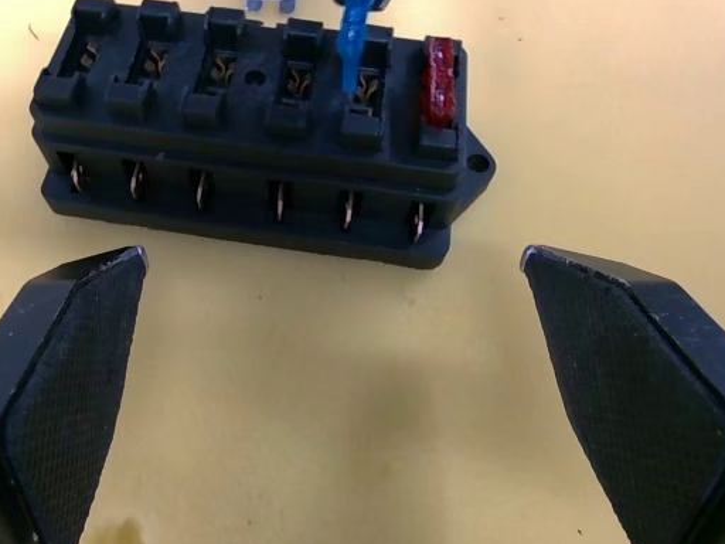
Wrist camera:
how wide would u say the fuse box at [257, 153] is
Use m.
0.049 m
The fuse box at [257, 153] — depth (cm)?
11.3 cm
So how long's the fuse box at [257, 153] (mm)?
103 mm
